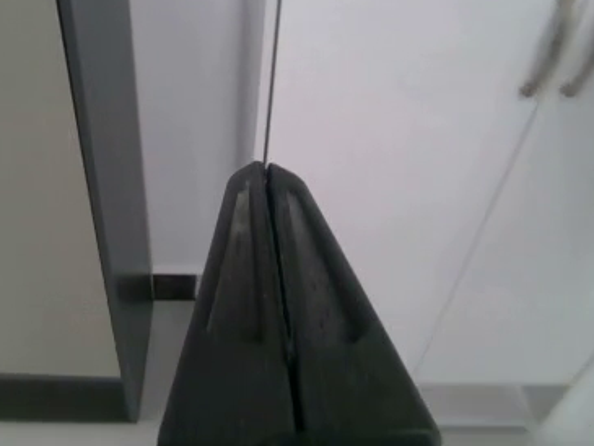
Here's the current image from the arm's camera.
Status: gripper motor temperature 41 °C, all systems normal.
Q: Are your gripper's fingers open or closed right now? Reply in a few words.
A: Closed, fingers together
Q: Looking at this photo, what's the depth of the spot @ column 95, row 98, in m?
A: approx. 0.524 metres
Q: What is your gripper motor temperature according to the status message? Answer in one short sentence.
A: My gripper motor temperature is 41 °C.
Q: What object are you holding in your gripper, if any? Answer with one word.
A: Nothing
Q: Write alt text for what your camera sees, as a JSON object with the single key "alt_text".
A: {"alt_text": "Black gripper fingers in front of white cabinet doors with metallic handles"}
